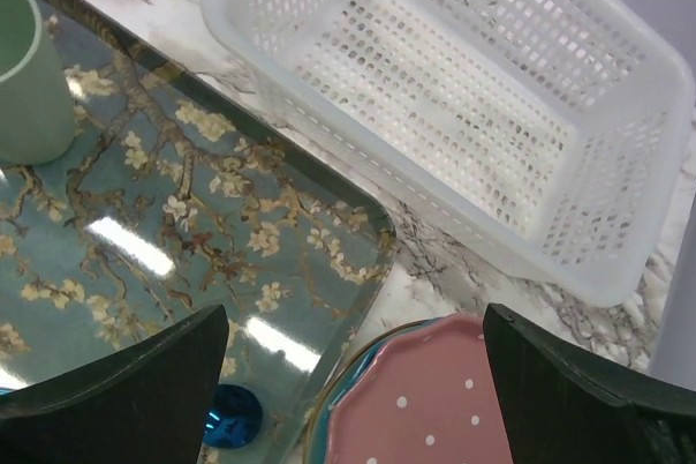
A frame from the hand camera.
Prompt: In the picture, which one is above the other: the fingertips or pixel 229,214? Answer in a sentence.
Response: Pixel 229,214 appears above the fingertips in the picture.

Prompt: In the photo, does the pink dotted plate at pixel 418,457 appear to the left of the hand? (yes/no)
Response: no

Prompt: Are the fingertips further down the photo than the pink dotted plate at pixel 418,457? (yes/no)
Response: No.

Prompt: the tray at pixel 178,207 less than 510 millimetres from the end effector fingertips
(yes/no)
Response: yes

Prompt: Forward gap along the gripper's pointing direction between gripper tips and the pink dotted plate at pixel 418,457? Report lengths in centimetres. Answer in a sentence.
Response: Counting only the direction the gripper points, the pink dotted plate at pixel 418,457 is ahead of the jaw tips by 0.6 centimetres.

